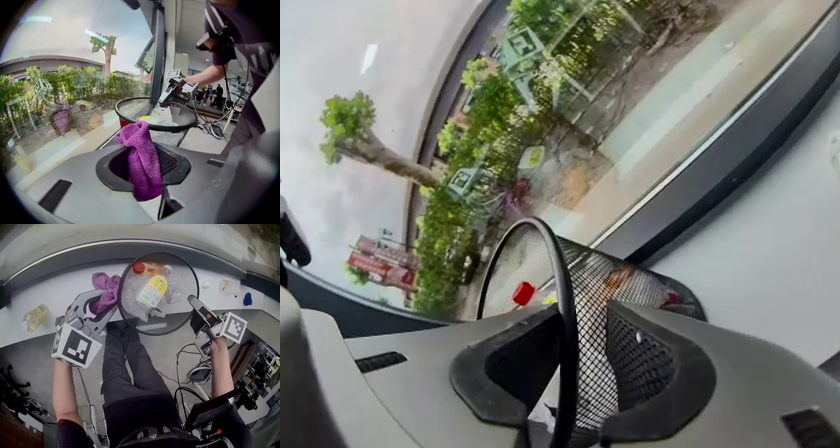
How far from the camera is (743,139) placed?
185mm

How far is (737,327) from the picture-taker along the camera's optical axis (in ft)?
0.58

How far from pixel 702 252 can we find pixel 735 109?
25.2cm

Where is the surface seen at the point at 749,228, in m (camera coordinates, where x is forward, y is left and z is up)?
(0.197, -0.280, -0.011)

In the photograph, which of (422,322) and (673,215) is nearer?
(673,215)

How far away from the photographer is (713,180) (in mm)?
220

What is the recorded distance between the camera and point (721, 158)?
212mm

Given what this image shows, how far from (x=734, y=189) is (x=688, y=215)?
0.09 metres

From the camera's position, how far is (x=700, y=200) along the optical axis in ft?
0.77

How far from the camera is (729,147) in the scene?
20.3 cm

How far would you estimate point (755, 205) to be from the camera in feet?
0.64

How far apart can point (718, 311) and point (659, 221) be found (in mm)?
171

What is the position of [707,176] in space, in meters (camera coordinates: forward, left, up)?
(0.229, -0.225, 0.071)

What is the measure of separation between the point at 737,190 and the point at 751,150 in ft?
0.23

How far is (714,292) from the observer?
21.9cm

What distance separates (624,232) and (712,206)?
0.16 m

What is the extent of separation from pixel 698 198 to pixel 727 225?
68mm

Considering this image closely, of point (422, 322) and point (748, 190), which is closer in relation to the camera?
point (748, 190)

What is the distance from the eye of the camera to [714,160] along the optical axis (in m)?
0.22

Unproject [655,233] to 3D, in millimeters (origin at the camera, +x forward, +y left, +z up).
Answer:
(283, -157, -18)
